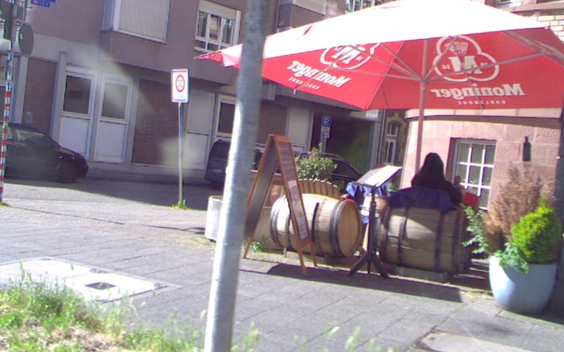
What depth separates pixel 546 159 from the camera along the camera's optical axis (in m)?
9.66

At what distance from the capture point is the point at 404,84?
9886mm

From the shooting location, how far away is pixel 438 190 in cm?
684

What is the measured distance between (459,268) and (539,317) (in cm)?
131

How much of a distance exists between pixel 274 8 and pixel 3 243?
5518 millimetres

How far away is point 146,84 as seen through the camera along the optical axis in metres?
23.6

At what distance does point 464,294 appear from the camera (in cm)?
620

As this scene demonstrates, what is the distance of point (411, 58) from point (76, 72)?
600 inches

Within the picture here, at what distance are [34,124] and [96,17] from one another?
4.13 meters

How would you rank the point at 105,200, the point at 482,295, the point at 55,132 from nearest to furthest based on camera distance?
the point at 482,295, the point at 105,200, the point at 55,132

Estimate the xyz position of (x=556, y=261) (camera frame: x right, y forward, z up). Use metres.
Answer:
(2.32, 5.56, -0.69)

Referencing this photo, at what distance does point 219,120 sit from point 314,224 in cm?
1951

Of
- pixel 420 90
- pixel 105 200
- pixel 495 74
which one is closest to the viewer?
pixel 495 74

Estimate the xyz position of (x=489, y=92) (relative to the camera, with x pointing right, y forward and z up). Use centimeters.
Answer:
(293, 924, 115)

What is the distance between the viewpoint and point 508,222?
221 inches

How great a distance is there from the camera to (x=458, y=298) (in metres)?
5.94

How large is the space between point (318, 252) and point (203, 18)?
18.7 metres

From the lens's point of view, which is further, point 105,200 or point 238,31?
point 238,31

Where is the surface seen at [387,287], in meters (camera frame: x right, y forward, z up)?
(0.98, 6.14, -1.01)

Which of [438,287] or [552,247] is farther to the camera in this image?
[438,287]

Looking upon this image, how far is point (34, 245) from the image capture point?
23.1 feet

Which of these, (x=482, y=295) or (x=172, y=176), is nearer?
(x=482, y=295)

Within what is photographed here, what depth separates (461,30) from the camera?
19.4 feet
